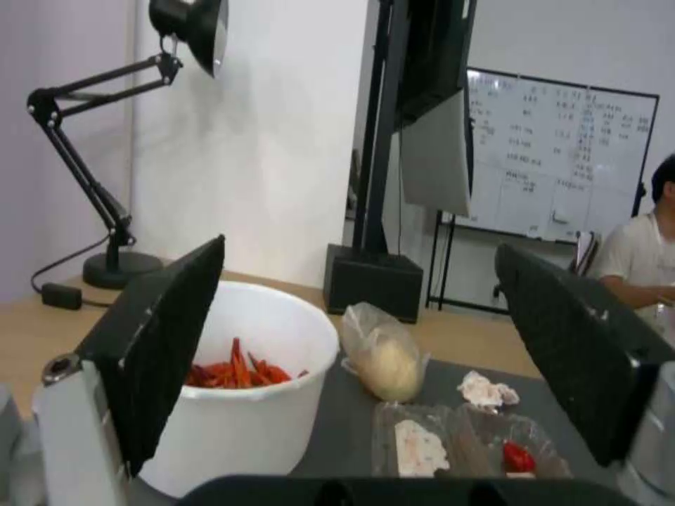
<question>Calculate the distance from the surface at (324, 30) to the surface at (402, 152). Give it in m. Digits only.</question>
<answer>1.41</answer>
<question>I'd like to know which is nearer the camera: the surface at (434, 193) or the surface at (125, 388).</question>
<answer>surface at (125, 388)</answer>
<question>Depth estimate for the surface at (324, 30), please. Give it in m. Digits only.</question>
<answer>0.80</answer>
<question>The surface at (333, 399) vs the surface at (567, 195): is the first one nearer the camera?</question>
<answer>yep</answer>
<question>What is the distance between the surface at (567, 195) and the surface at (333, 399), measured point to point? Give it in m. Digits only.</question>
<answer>3.30</answer>
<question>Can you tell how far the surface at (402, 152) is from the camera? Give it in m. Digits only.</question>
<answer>2.14</answer>
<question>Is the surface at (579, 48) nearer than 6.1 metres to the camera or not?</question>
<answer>yep</answer>
